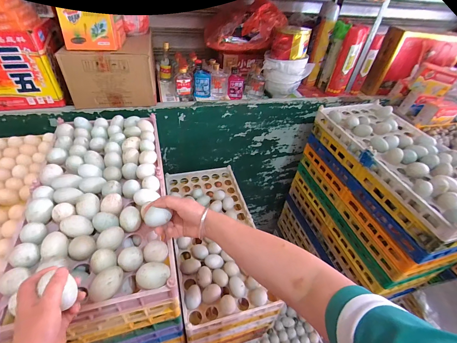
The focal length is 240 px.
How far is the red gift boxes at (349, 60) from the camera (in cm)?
102.4
